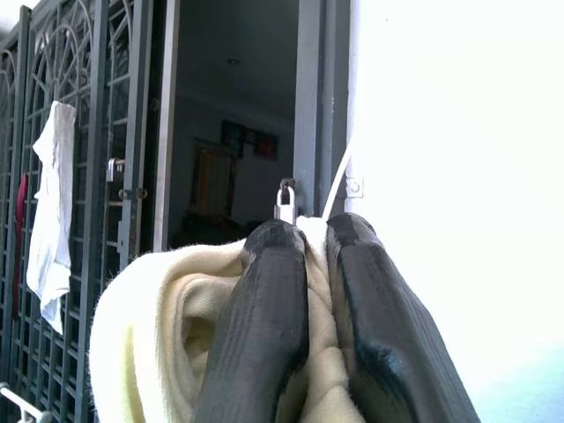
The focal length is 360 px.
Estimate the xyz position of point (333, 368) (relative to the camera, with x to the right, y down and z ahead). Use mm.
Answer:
(9, 28, 62)

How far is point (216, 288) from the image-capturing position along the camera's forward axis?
0.07 meters

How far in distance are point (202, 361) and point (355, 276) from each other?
0.03 m

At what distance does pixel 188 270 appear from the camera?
0.238ft

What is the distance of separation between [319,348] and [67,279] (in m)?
1.59

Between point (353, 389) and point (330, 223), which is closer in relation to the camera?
point (353, 389)

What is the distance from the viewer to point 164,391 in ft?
0.20

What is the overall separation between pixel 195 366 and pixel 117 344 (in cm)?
1.5

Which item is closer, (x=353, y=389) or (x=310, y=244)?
(x=353, y=389)

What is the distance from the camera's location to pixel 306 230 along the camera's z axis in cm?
9.1

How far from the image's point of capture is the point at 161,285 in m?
0.07

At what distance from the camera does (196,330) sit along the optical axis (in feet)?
0.23

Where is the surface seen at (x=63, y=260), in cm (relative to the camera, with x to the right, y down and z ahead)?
(-83.7, 20.7, 137.0)

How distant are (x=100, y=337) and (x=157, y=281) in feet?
0.05

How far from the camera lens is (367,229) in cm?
8.6

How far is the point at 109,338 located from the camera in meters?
0.06

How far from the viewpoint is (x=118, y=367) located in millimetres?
62

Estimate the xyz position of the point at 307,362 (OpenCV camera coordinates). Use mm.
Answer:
(4, 27, 61)

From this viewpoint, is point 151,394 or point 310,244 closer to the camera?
point 151,394
